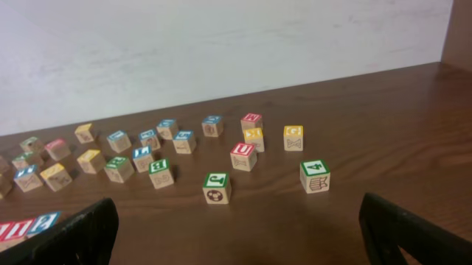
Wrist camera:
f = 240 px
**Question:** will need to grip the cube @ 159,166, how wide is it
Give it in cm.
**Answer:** 3.0 cm.

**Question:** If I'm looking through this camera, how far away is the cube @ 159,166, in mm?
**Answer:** 362 mm.

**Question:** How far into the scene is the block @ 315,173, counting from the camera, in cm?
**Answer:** 30.2 cm.

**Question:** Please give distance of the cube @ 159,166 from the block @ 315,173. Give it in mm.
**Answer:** 223 mm.

